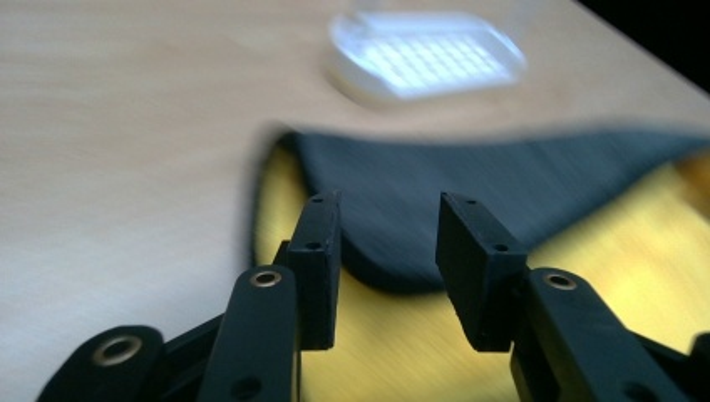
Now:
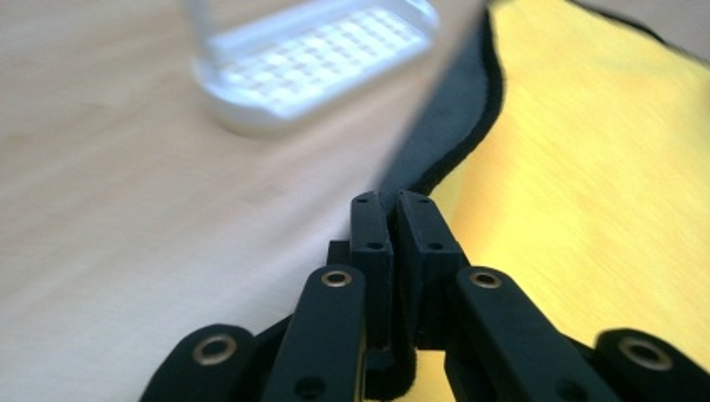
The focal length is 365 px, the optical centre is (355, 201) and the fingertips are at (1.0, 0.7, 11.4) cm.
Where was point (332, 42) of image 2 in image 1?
[437, 56]
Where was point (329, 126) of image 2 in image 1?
[425, 116]
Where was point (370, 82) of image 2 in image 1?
[463, 94]
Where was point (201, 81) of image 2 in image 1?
[337, 42]
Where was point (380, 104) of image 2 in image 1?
[466, 114]
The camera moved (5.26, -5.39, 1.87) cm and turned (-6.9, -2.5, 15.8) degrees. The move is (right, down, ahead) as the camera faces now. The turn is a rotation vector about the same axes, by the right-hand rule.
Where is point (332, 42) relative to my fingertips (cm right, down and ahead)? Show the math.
In image 1: (437, 56)
Lens distortion: small
Corrected for the turn = (437, 56) rotated by (6.9, 2.5, -15.8) degrees = (407, -20)
Parallax in x = 407 - 332 = 75 px
Pixels from centre = 407 - 355 = 52 px
Depth = (focal length * move right - pixels from centre * move ahead) / parallax = (365 * 5.26 - 52 * 1.87) / 75 = (1919.9 - 97.24) / 75 = 1822.66 / 75 = 24.3 cm
Right of the camera = (x - centre x) * depth / focal length = (332 - 355) * 24.3 / 365 = -1.5 cm
Down from the camera = (y - centre y) * depth / focal length = (42 - 201) * 24.3 / 365 = -10.6 cm
Offset = (right, down, depth) - fingertips = (-1.5, -10.6, 24.3) - (1.0, 0.7, 11.4) = (-2.5, -11.3, 12.9) cm
Would the fingertips close on that exact spot? no
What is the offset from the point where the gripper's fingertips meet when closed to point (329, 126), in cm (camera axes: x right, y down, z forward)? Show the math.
In image 1: (425, 116)
Lens distortion: small
Corrected for the turn = (425, 116) rotated by (6.9, 2.5, -15.8) degrees = (411, 49)
Parallax in x = 411 - 329 = 82 px
Pixels from centre = 411 - 355 = 56 px
Depth = (focal length * move right - pixels from centre * move ahead) / parallax = (365 * 5.26 - 56 * 1.87) / 82 = (1919.9 - 104.72) / 82 = 1815.18 / 82 = 22.1 cm
Right of the camera = (x - centre x) * depth / focal length = (329 - 355) * 22.1 / 365 = -1.6 cm
Down from the camera = (y - centre y) * depth / focal length = (126 - 201) * 22.1 / 365 = -4.5 cm
Offset = (right, down, depth) - fingertips = (-1.6, -4.5, 22.1) - (1.0, 0.7, 11.4) = (-2.6, -5.2, 10.7) cm
Would the fingertips close on that exact spot? no
